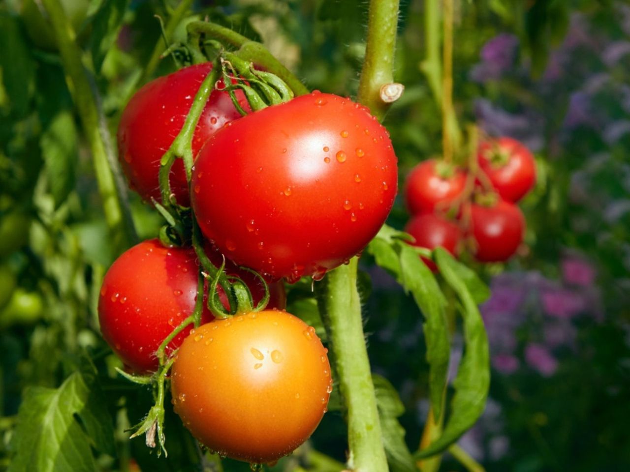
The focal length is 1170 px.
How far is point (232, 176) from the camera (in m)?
0.426
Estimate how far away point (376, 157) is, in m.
0.433
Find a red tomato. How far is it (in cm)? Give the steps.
Pixel: (297, 186)
Edges: (198, 222), (391, 150)
Span in pixels = √((391 - 198)² + (222 - 150)²) = 206 px
Actual span ≈ 7.5 cm
Distance from the camera = focal length × actual span / span in pixels = 1170 × 7.5 / 206 = 42.6 cm
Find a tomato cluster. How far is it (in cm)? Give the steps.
Pixel: (260, 227)
Edges: (215, 447), (266, 107)
Span in pixels = √((266 - 215)² + (447 - 107)²) = 344 px
Actual span ≈ 12.6 cm
Distance from the camera = focal length × actual span / span in pixels = 1170 × 12.6 / 344 = 42.9 cm
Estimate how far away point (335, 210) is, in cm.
42.7
